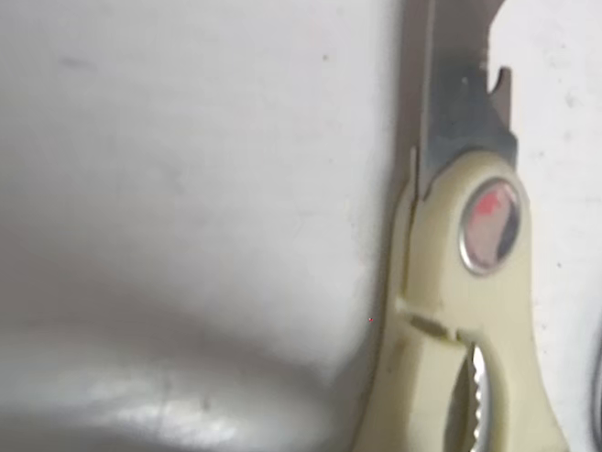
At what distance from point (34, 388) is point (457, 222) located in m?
0.059

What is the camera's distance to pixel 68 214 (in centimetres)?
7.2

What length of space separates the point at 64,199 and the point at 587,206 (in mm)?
112

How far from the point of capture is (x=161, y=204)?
0.254 ft

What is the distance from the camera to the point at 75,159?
71 millimetres

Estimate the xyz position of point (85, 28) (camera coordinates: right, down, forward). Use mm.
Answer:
(-23, -20, 68)

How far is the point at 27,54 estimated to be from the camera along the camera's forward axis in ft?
0.214

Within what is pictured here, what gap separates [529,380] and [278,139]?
66mm

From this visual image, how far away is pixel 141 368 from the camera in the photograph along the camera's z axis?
81 millimetres

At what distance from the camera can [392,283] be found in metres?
0.100

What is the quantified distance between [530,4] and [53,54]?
3.32 inches

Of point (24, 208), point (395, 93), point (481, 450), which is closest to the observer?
point (24, 208)

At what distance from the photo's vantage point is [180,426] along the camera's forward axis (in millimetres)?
87

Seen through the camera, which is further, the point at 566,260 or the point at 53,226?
the point at 566,260

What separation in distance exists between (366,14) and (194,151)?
32 millimetres

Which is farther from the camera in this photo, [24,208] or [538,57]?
[538,57]

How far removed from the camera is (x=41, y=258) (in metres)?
0.071

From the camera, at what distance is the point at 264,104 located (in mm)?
82

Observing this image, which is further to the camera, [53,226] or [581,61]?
[581,61]

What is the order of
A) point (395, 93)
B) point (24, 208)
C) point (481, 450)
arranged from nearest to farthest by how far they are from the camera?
point (24, 208) < point (395, 93) < point (481, 450)

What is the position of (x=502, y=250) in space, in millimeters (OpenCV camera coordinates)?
(34, 4, 101)

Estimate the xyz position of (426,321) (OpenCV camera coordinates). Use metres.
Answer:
(0.020, 0.014, 0.098)

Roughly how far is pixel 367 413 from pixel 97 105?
0.062 meters
